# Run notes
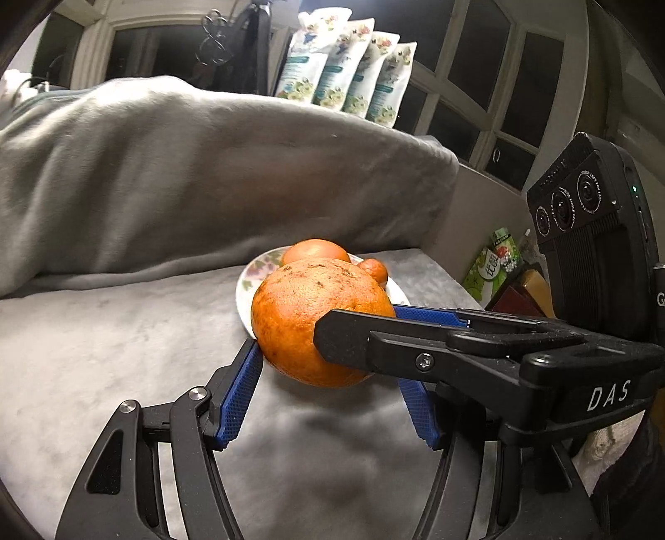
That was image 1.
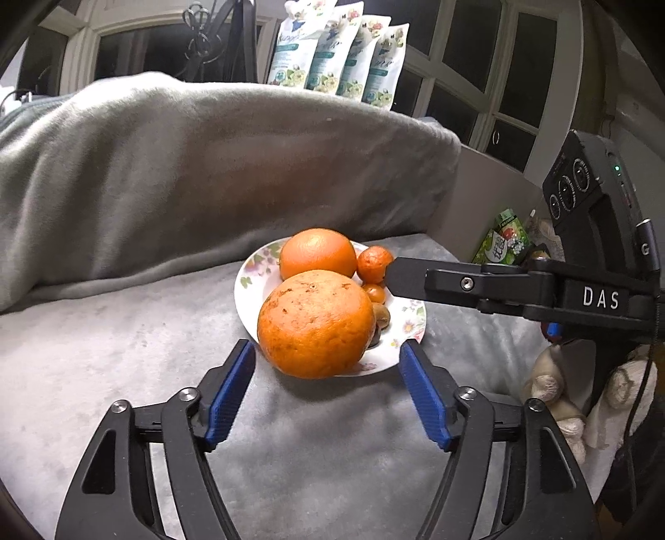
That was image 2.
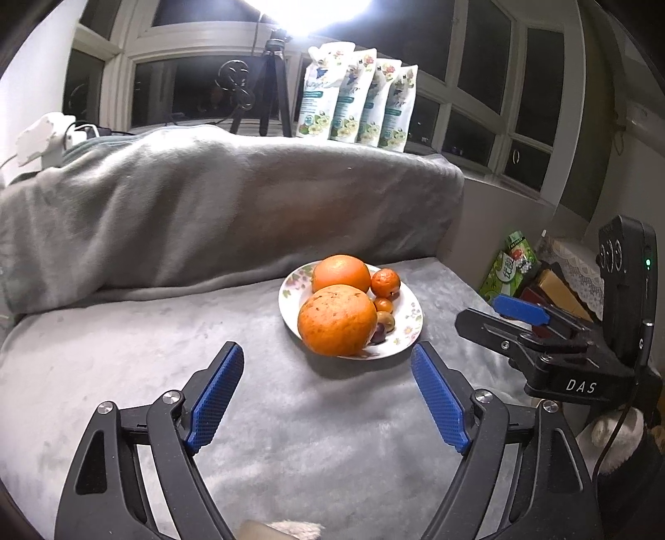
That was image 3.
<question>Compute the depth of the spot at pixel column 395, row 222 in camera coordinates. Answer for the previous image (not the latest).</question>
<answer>15.2 inches</answer>
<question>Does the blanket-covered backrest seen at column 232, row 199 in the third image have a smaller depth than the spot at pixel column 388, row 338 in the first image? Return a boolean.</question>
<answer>false</answer>
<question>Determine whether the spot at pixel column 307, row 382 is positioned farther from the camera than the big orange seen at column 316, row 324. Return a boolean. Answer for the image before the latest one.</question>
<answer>true</answer>
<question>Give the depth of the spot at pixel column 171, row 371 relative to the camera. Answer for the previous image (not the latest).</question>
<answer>6.4 inches</answer>
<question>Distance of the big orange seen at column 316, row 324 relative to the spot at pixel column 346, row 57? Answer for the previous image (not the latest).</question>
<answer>17.6 inches</answer>
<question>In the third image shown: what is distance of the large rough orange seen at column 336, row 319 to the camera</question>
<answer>8.0 inches</answer>
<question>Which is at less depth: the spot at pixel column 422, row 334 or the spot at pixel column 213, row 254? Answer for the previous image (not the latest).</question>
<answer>the spot at pixel column 422, row 334</answer>
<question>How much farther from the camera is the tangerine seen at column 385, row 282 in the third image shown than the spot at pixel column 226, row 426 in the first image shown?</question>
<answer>10.0 inches</answer>
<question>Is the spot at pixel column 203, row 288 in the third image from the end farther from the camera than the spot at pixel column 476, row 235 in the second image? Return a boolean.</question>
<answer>false</answer>
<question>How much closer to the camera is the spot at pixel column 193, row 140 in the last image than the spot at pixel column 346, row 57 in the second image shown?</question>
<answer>3.3 inches</answer>
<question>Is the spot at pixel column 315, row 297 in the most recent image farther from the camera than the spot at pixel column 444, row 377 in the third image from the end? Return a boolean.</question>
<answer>true</answer>
